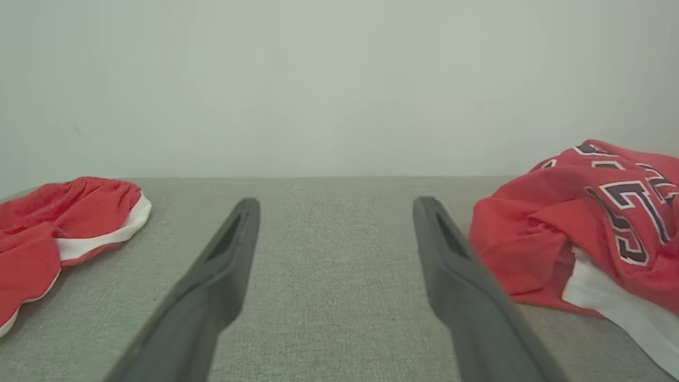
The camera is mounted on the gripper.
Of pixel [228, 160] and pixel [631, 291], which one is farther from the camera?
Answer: pixel [228, 160]
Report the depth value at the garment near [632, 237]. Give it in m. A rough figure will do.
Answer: 0.25
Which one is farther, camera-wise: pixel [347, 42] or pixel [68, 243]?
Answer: pixel [347, 42]
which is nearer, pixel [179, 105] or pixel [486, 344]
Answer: pixel [486, 344]
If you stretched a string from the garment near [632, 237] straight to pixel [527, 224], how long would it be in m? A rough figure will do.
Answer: 0.07
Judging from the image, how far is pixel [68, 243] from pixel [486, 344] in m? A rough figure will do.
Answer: 0.32
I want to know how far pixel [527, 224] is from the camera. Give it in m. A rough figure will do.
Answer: 0.29
